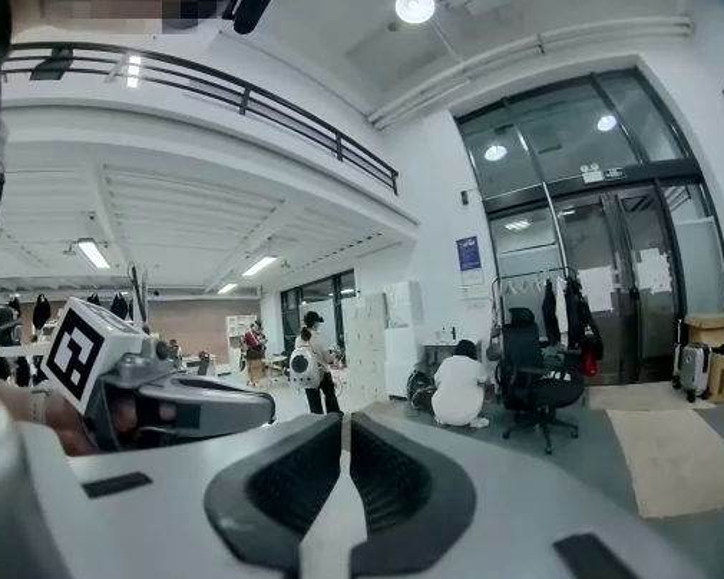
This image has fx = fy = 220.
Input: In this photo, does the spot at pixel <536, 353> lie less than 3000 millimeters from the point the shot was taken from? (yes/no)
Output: yes
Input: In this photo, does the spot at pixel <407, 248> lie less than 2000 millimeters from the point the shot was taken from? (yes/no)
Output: no
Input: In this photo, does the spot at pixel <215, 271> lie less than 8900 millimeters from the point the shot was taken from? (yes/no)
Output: yes
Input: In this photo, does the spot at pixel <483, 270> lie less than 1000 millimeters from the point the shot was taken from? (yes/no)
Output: no
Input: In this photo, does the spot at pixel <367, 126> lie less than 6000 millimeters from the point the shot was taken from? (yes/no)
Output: yes
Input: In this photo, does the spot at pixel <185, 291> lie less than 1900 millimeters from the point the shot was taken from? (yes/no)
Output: no
